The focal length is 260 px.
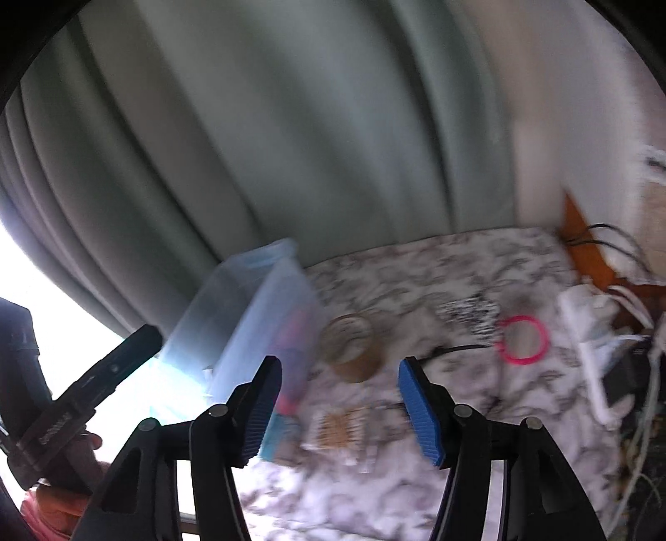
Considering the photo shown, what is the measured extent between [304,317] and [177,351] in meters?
0.233

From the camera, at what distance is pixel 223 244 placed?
0.518 m

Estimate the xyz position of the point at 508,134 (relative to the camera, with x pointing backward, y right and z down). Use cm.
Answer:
(-26.4, 25.9, -23.8)

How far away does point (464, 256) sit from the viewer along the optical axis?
1.313 ft

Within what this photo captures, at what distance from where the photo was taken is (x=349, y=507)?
8.61 inches

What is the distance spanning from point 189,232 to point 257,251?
0.198 m

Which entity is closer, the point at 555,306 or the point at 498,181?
the point at 555,306

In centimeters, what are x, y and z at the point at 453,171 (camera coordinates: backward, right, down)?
(-32.8, 17.7, -18.4)

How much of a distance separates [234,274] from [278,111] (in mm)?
307

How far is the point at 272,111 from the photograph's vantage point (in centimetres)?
30.9

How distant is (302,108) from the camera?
306mm

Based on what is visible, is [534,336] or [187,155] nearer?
[534,336]

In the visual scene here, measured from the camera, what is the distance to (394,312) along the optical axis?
399 millimetres

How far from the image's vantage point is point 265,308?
305mm

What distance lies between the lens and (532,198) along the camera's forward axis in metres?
0.326

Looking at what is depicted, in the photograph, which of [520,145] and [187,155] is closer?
[520,145]

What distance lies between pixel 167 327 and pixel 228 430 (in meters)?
0.410

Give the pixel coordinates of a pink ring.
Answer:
(523, 339)
